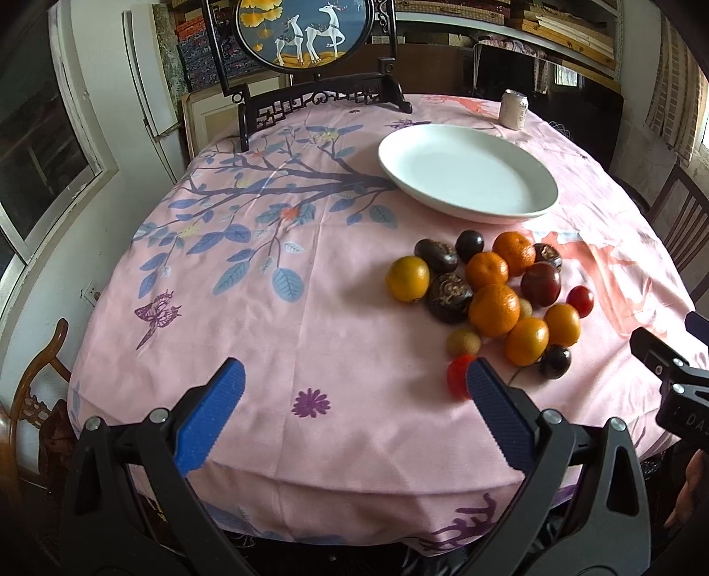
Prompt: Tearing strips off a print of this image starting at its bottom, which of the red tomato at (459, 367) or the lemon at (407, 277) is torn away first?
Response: The red tomato.

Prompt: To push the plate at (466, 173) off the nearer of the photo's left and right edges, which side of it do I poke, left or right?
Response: Left.

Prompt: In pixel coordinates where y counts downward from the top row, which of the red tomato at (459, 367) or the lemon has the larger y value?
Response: The red tomato.

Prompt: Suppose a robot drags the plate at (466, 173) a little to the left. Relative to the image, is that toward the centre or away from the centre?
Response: Toward the centre.

